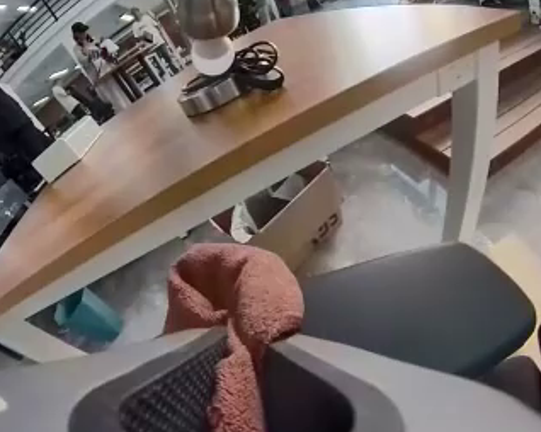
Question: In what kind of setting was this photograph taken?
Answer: The photograph was taken in a large indoor space with people and furniture in the background.

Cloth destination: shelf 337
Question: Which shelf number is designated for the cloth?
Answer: The cloth is designated for shelf 337.

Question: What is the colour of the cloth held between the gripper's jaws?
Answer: The cloth is a reddish-brown colour.

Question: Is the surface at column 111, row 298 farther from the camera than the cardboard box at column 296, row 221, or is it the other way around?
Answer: surface at column 111, row 298

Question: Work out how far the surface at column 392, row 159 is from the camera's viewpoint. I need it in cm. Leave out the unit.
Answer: 119.3

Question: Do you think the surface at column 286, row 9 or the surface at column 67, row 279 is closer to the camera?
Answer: surface at column 67, row 279

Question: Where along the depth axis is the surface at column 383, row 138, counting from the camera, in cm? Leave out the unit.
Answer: 130.6

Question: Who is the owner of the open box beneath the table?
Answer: The owner of the box cannot be determined from the photograph.

